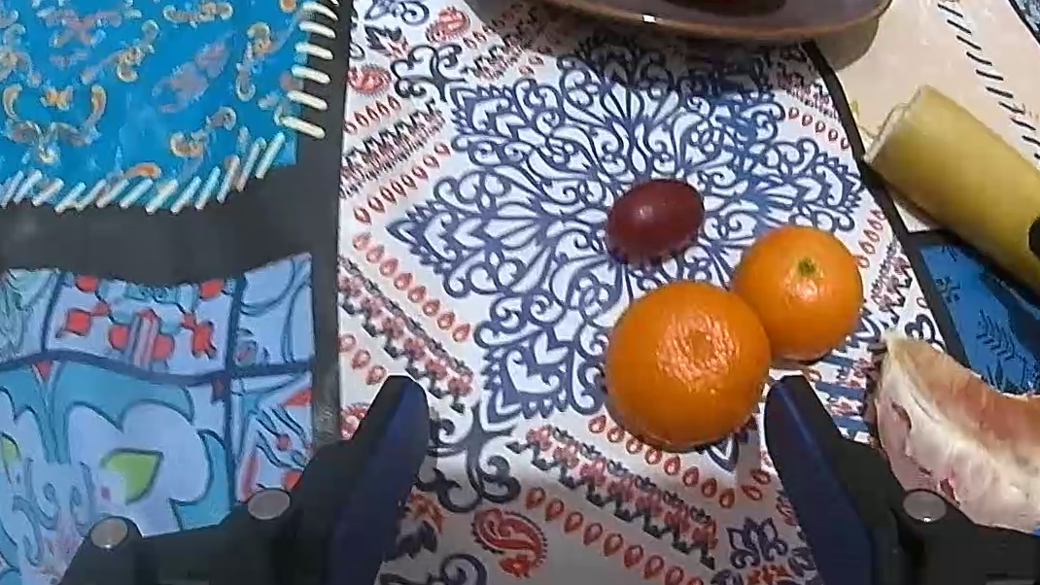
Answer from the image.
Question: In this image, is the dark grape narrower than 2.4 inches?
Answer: yes

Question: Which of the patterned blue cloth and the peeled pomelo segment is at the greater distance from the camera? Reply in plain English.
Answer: From the camera's viewpoint, the farther of the patterned blue cloth and the peeled pomelo segment is the patterned blue cloth.

